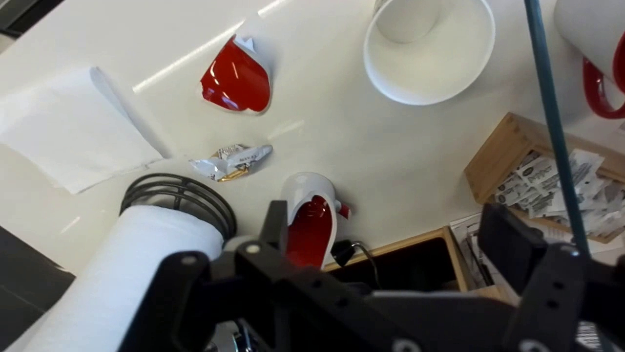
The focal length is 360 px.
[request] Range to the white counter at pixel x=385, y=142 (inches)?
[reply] Roughly 17.0in.
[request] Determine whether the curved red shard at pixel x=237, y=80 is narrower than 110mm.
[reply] yep
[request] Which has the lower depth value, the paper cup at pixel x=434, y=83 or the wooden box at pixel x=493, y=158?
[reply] That's the paper cup.
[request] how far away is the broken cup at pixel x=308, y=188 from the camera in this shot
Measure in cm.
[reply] Around 43.7cm.
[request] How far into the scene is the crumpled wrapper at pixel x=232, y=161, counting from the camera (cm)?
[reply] Looks like 41.3cm.
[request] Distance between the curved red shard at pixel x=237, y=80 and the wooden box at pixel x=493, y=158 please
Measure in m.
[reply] Just about 0.293m.
